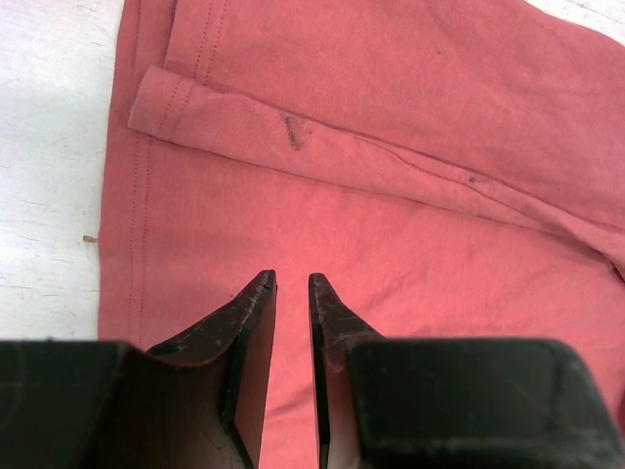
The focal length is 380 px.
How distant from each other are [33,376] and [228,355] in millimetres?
40

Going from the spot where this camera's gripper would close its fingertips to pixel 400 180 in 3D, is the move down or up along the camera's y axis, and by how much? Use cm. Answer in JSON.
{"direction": "up", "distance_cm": 4.9}

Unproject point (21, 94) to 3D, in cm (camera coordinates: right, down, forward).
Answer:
(-13.3, -6.7, 17.8)

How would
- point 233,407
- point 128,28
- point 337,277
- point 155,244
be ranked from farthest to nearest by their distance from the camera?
point 337,277 → point 155,244 → point 128,28 → point 233,407

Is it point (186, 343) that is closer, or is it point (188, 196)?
point (186, 343)

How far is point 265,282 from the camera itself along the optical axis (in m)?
0.130

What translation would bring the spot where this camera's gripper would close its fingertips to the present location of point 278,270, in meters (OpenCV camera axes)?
(-0.010, 0.002, 0.076)

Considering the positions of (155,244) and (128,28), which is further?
(155,244)

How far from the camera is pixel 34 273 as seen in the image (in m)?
0.199

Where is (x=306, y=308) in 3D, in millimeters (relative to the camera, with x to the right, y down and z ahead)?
(1, 43, 235)

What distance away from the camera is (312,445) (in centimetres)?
26.2

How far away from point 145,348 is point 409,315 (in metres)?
0.163

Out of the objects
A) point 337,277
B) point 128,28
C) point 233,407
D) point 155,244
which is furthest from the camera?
point 337,277

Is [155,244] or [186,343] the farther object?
[155,244]

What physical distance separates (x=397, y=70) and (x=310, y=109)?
0.052 m

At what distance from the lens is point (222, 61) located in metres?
0.188

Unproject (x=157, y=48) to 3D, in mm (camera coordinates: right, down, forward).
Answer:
(-71, -91, 183)

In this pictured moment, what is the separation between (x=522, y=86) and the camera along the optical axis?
0.222 metres

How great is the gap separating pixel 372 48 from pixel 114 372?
207 mm

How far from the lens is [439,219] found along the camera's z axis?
0.237 metres

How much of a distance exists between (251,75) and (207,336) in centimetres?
15.2

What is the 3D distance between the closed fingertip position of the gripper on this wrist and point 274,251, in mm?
74

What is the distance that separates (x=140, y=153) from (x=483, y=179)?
0.192 m

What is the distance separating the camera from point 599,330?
11.33 inches

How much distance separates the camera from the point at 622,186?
25.4 cm

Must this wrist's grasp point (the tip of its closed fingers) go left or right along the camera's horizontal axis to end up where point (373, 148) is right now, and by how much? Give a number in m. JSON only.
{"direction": "right", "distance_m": 0.042}

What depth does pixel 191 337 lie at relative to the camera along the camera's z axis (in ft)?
0.275
